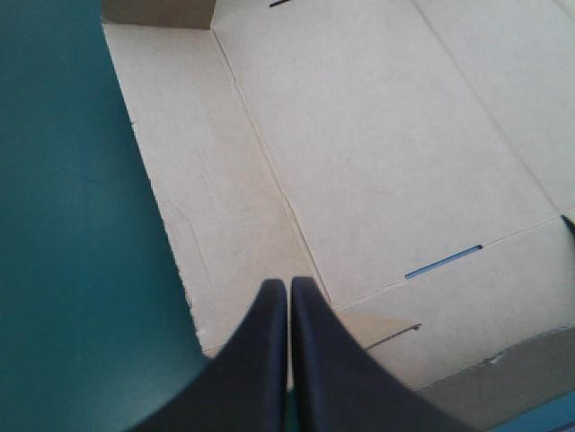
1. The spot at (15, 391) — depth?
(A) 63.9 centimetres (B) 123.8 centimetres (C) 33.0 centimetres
C
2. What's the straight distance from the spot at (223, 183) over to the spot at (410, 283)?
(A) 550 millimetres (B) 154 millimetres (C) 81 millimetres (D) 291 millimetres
B
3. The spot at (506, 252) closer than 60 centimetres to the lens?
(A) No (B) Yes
B
